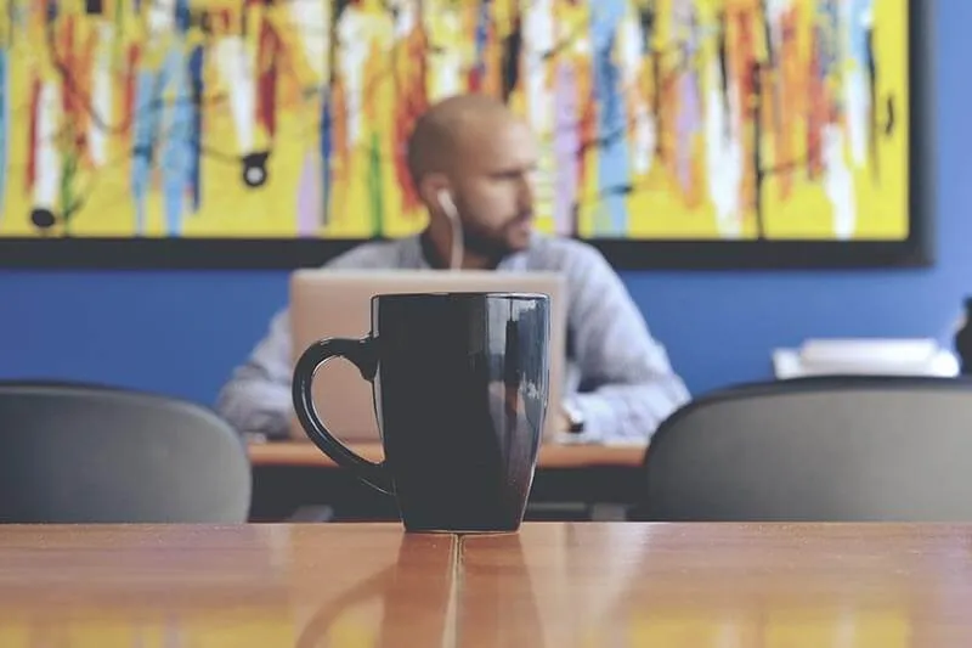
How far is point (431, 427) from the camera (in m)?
0.590
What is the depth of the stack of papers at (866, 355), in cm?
267.2
